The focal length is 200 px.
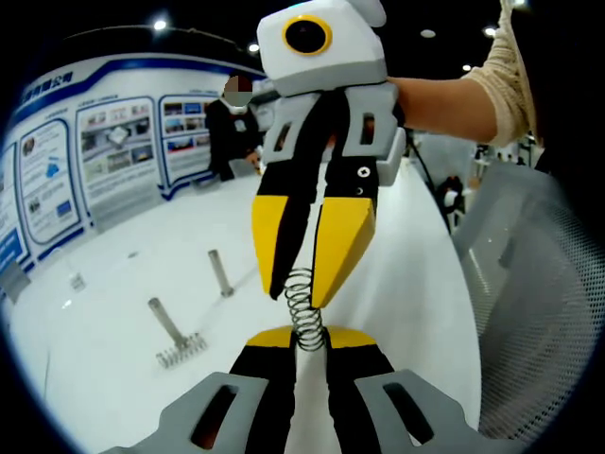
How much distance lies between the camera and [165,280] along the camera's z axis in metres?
0.244

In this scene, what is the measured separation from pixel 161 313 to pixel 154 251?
11.85 inches

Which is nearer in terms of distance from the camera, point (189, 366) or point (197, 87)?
point (189, 366)

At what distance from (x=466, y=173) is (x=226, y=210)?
47.80 inches

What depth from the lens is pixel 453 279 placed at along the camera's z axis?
0.192 m

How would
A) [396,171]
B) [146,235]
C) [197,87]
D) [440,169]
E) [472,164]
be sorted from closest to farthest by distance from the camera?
[396,171] < [146,235] < [472,164] < [440,169] < [197,87]

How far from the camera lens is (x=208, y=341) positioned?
0.152 metres

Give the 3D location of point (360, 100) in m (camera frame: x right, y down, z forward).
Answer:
(0.032, -0.076, 0.095)

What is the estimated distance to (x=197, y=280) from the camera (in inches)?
9.62

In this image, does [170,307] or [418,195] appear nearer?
[170,307]

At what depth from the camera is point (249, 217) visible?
478 millimetres

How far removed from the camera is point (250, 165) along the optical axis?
4.353ft

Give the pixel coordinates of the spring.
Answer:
(304,306)

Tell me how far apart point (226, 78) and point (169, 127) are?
1.146 meters

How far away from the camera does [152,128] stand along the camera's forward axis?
1.424m

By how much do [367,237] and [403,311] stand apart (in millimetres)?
132

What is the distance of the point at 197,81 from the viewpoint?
169.1cm

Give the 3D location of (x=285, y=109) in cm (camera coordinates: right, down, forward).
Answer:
(-1.3, -8.3, 11.6)
